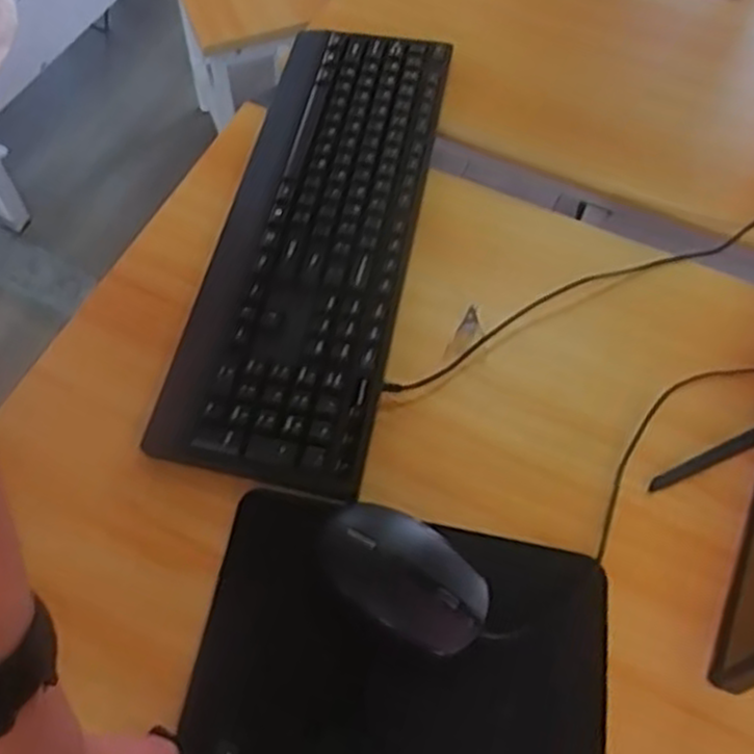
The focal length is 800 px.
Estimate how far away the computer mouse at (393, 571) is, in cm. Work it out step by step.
Opposite edges: (326, 524), (485, 630)
True size ≈ 11.9 cm
Size in pixels = √((485 - 326)² + (630 - 524)²) = 191 px
Distance from the camera = focal length · true size / size in pixels = 800 · 11.9 / 191 = 49.8 cm
